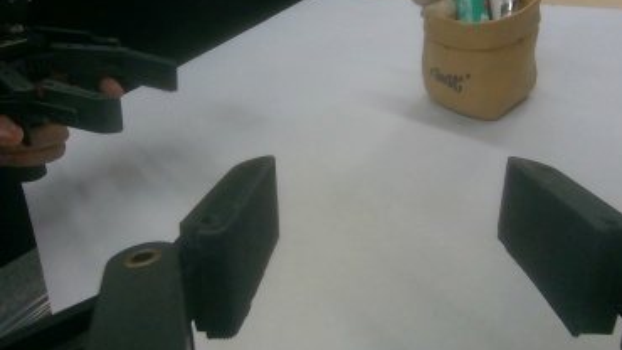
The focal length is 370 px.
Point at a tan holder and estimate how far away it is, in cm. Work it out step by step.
Location: (478, 71)
Edge pixels: (424, 48), (533, 53)
Span in pixels = sqrt((533 - 424)**2 + (53 - 48)**2) = 109 px
Physical span ~ 7.4 cm
Distance = focal length * physical span / span in pixels = 370 * 7.4 / 109 = 25.1 cm
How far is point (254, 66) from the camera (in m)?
0.455
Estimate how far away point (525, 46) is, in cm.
24.0
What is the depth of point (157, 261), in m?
0.062
